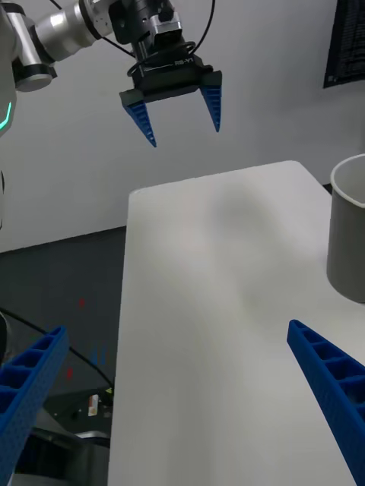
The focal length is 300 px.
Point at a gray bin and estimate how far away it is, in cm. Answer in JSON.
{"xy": [347, 228], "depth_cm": 49.5}
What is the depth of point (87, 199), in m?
1.94
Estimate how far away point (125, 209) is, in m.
2.03
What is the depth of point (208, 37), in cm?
147.3
